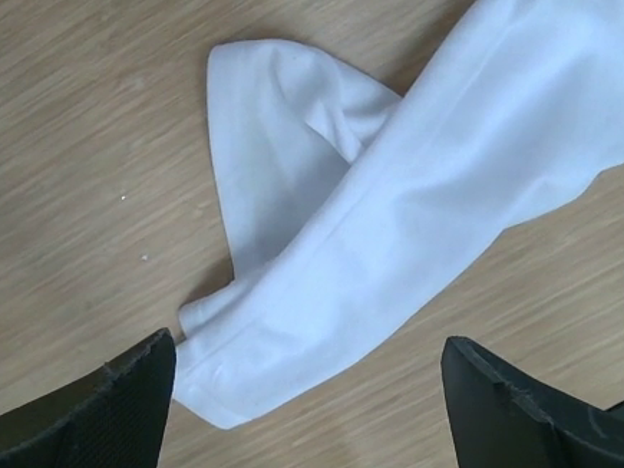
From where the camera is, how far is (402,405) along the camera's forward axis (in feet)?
1.313

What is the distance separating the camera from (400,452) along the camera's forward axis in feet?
1.378

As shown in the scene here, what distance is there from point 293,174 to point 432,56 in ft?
0.318

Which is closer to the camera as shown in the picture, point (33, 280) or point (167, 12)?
point (167, 12)

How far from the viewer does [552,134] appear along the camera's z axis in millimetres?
296

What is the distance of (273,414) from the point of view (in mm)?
387

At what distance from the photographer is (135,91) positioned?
291mm

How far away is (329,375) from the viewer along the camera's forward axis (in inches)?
13.77

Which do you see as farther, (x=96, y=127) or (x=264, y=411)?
(x=264, y=411)

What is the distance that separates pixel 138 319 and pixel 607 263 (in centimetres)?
30.8

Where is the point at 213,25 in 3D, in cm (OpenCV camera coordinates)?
(-4.8, -10.2, 28.3)

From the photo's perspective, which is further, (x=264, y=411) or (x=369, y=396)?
(x=369, y=396)

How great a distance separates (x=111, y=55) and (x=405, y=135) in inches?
5.86

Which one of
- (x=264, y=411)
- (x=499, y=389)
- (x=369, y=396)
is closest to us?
(x=499, y=389)

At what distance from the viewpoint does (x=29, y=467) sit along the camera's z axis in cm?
7.2

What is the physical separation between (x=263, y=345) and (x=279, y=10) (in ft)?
0.600

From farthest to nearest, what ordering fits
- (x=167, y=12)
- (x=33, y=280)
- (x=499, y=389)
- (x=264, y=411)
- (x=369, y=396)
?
(x=369, y=396), (x=264, y=411), (x=33, y=280), (x=167, y=12), (x=499, y=389)

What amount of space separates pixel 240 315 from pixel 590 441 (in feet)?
0.828

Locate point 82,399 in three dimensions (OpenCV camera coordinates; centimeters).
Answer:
(-3.9, 2.8, 9.6)

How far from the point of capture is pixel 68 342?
1.127 feet

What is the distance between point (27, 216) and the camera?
309 millimetres

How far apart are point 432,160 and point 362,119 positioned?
4.3cm

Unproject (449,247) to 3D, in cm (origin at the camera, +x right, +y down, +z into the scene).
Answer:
(7.6, 0.8, 30.9)
